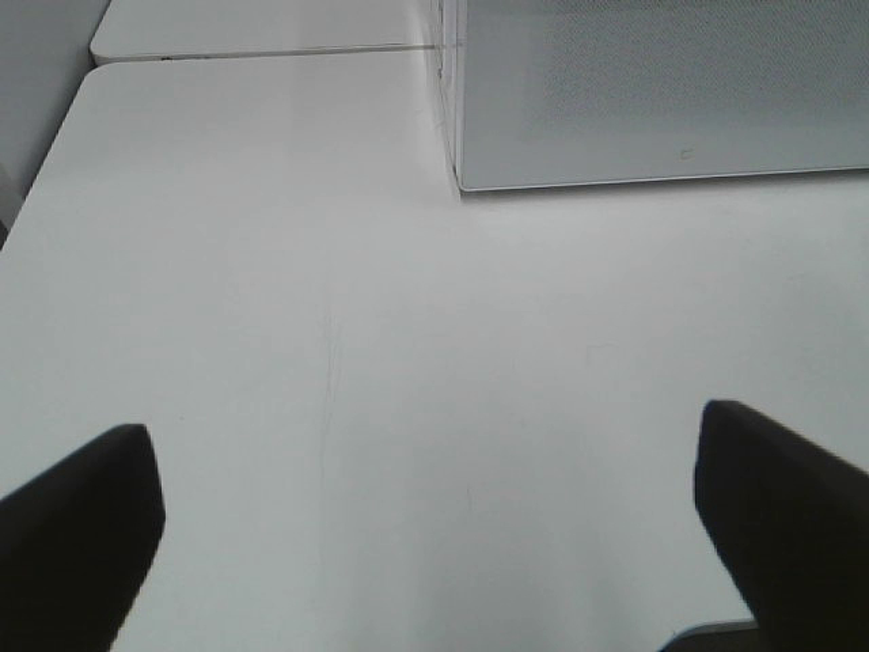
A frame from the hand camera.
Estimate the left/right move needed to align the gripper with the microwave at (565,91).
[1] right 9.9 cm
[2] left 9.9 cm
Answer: [1] right 9.9 cm
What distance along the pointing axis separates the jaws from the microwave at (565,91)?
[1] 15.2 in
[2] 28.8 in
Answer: [1] 15.2 in
